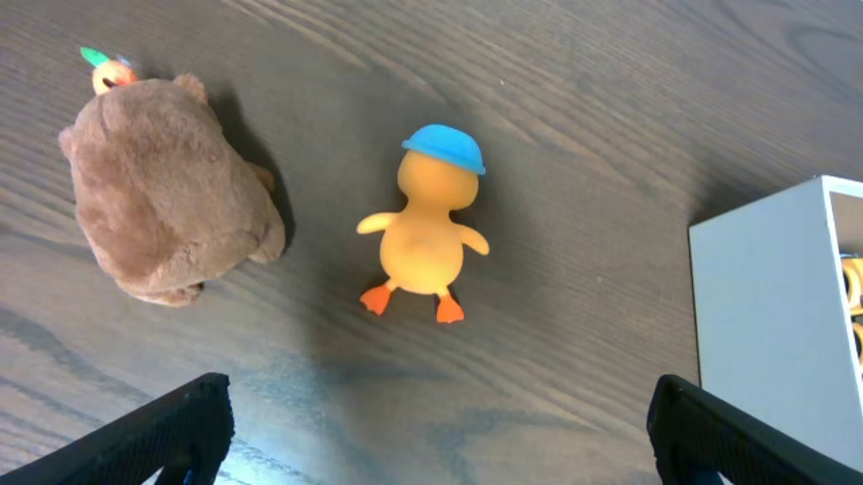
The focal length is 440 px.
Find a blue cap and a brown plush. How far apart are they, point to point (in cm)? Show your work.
Blue cap: pixel (438, 140), depth ≈ 25.7 cm
Brown plush: pixel (175, 210), depth ≈ 18.9 cm
Difference in the image plane ≈ 12.4 cm
Depth difference = 25.7 − 18.9 = 6.8 cm
Total distance = √(difference in the image plane² + depth difference²) = √(12.4² + 6.8²) = 14.1 cm
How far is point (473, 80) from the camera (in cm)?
33.3
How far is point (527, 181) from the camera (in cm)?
32.0
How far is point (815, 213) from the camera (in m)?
0.235
